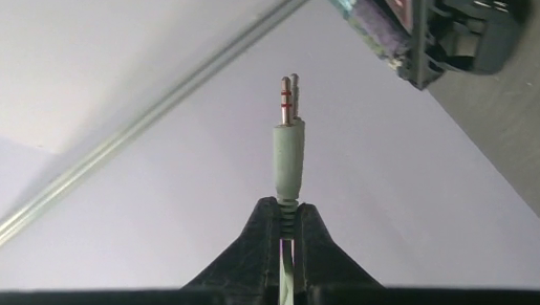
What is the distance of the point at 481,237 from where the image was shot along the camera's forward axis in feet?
2.377

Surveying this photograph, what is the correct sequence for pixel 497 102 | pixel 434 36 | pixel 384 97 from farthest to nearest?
pixel 384 97 → pixel 497 102 → pixel 434 36

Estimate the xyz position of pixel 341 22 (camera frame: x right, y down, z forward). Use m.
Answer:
(0.137, -0.247, 0.860)

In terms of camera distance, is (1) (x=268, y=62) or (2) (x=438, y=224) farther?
(1) (x=268, y=62)

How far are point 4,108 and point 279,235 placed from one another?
0.752 metres

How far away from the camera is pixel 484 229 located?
72.5 cm

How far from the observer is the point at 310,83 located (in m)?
0.853

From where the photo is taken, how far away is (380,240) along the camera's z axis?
767 millimetres

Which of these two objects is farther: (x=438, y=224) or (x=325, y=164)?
(x=325, y=164)

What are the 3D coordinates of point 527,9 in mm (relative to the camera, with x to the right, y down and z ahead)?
(190, -105, 322)

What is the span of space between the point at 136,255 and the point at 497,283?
64.6 centimetres

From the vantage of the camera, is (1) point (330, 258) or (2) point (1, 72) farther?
(2) point (1, 72)

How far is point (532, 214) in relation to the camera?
27.95 inches

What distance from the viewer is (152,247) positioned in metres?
0.876

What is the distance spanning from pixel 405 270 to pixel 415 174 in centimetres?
16.5

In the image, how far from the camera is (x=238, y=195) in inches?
33.47

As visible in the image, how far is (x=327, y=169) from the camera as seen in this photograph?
2.672 ft

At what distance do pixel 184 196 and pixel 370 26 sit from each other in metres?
0.533

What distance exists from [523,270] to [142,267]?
0.674 meters

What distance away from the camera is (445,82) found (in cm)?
60.2

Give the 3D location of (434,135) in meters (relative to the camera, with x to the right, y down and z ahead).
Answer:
(0.288, -0.029, 0.775)

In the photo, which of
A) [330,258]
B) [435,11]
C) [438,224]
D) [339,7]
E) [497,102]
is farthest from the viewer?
[438,224]

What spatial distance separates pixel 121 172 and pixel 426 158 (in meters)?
0.588
